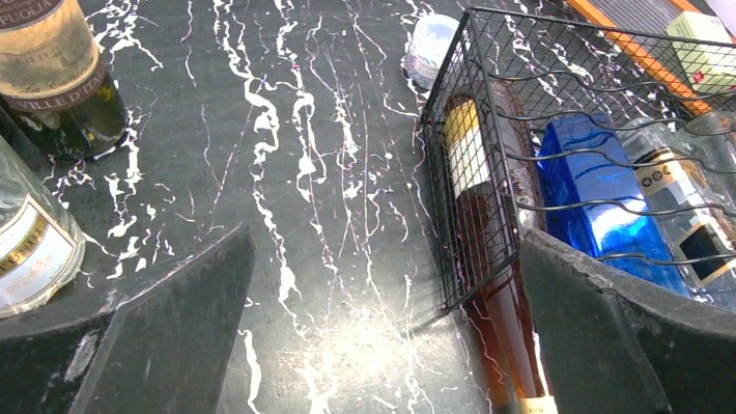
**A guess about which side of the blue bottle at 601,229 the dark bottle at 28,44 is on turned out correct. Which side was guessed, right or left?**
left

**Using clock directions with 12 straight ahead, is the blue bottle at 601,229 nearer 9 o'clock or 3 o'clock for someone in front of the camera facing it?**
9 o'clock

